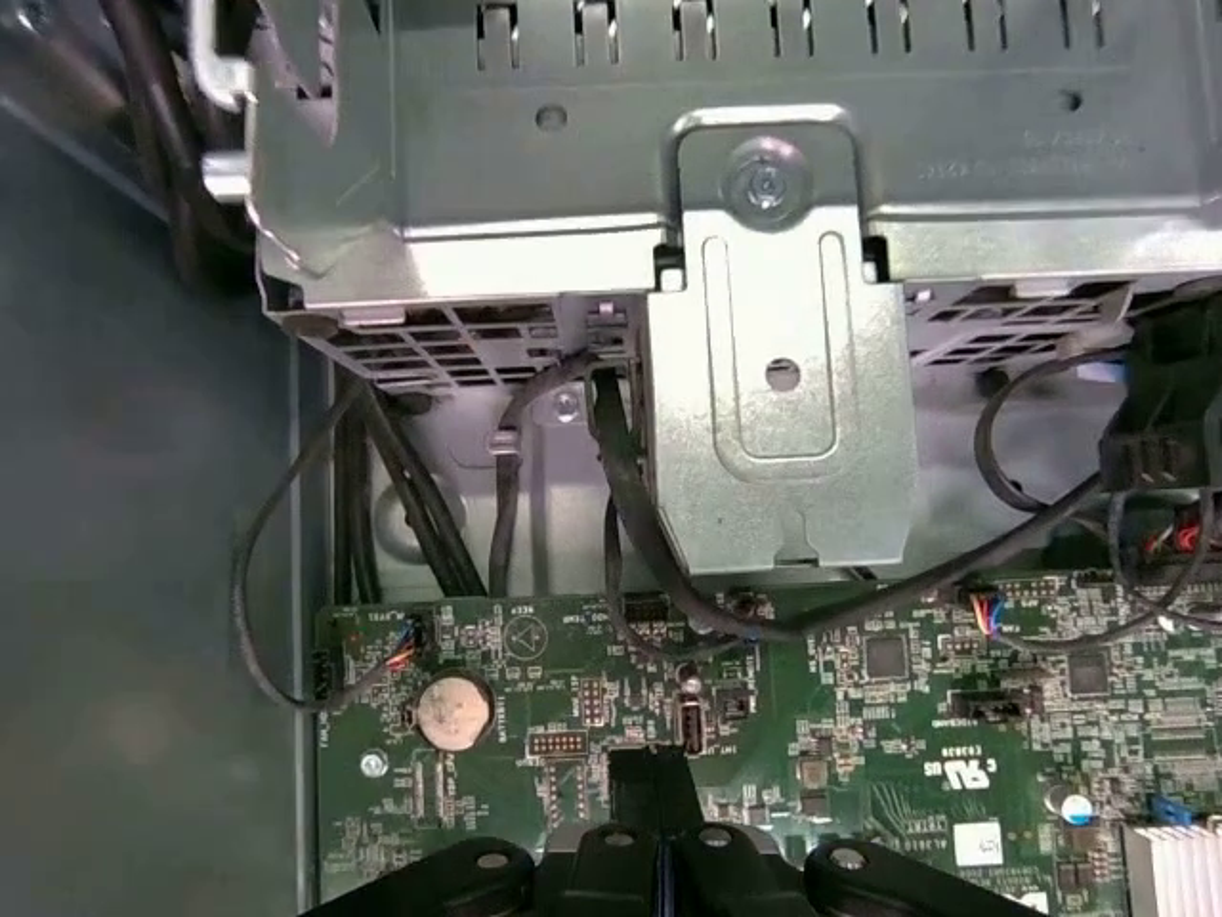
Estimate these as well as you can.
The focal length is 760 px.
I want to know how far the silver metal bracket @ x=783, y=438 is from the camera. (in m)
Approximately 0.139m
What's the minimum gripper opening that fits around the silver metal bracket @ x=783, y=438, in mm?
Approximately 48mm
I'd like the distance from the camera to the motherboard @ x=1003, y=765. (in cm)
Approximately 21.3cm
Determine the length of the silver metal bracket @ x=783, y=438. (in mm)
Approximately 86mm
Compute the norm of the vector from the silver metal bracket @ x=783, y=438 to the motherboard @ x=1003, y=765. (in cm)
Approximately 14.1cm
